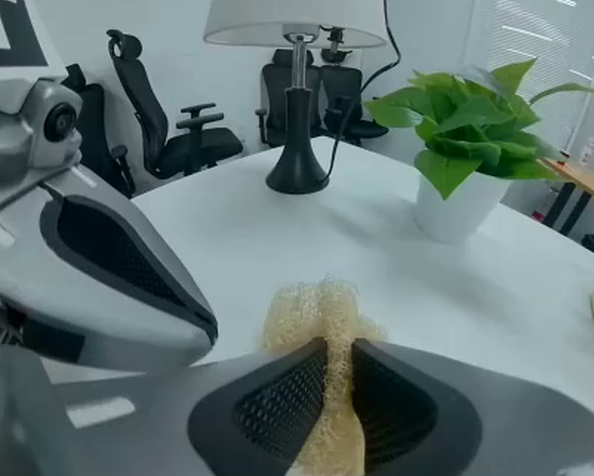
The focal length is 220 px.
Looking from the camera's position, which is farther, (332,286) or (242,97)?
(242,97)

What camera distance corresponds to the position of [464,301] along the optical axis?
162 mm

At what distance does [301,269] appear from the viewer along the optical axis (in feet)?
0.68

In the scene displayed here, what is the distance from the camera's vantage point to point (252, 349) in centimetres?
15.1

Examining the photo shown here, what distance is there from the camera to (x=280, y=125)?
5.892 feet

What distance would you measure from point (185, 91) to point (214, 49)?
365 millimetres

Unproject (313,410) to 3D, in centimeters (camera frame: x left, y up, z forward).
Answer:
(-0.4, -8.4, 9.5)

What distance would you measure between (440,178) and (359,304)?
122 millimetres

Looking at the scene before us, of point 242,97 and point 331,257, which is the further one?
point 242,97

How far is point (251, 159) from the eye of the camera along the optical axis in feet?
1.34

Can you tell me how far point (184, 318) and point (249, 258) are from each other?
12.8cm

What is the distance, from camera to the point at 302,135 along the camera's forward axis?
0.952 feet

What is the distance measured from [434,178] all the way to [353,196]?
0.16 meters

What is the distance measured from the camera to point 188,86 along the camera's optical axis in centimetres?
136.5

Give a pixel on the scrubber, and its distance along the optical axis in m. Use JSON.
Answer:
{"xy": [314, 312], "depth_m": 0.123}

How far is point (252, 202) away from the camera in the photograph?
0.30 metres

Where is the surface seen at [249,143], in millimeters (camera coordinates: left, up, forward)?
(436, 825, 1906)

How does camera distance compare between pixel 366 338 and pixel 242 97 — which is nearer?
pixel 366 338
